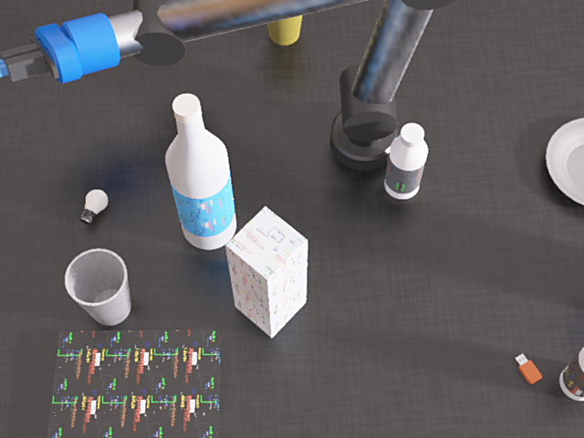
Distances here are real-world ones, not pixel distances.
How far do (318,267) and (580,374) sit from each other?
370 mm

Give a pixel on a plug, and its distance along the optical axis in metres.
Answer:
(528,370), 1.163 metres

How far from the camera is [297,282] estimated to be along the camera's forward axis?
1.118 metres

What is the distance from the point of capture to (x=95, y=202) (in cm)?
125.5

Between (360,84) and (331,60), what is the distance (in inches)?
9.35

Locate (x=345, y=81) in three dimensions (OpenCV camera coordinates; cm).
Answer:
(7.3, -18.8, 122.6)

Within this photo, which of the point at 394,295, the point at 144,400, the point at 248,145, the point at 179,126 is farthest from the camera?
the point at 248,145

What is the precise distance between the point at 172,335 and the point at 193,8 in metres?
0.425

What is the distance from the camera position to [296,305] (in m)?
1.184

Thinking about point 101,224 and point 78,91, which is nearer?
point 101,224

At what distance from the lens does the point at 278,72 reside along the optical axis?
54.66 inches

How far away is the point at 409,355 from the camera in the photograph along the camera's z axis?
1.181 m

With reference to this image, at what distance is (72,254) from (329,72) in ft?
1.569

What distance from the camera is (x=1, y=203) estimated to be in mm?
1286

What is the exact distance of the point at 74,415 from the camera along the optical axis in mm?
1122

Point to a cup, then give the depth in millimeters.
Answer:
[99, 285], 1205 millimeters

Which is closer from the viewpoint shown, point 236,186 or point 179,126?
point 179,126

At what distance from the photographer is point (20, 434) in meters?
1.135

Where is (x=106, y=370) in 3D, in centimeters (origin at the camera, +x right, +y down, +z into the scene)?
(-23.8, 19.4, 114.9)
